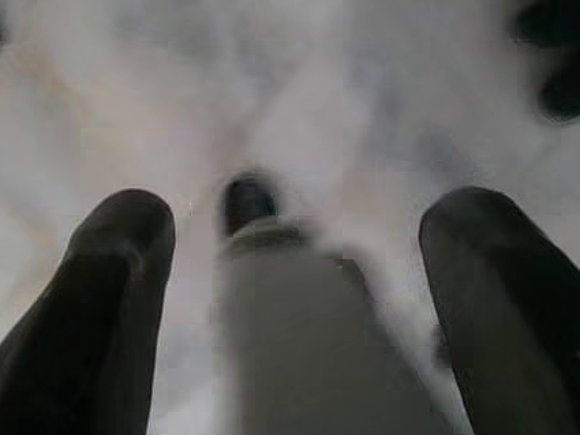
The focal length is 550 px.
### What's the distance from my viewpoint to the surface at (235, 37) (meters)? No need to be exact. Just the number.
0.59

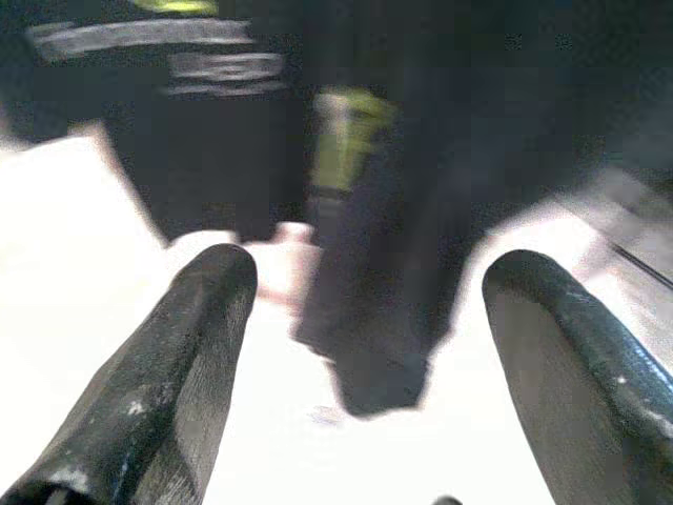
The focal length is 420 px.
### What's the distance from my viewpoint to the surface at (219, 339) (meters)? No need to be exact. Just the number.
0.07

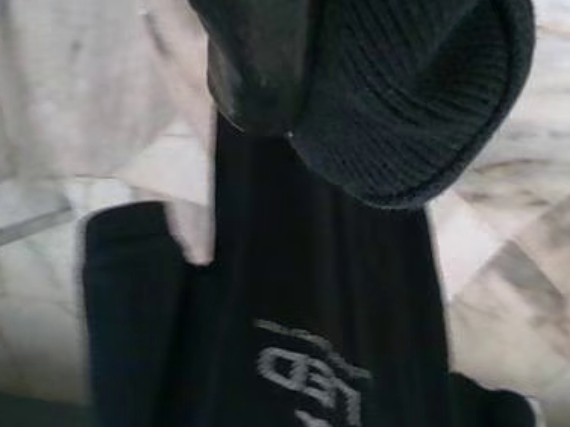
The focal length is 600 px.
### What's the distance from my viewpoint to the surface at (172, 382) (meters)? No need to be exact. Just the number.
0.31

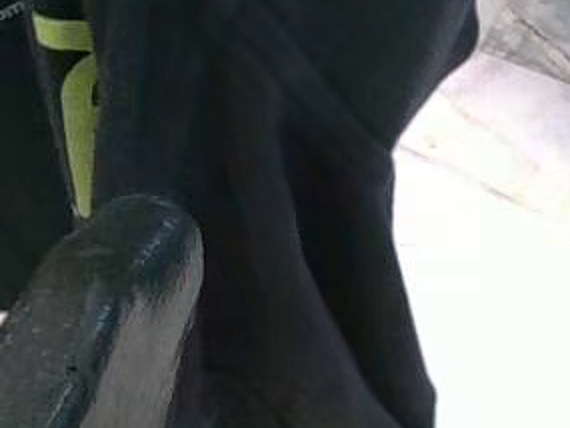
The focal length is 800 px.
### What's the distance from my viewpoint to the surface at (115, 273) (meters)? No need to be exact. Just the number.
0.08

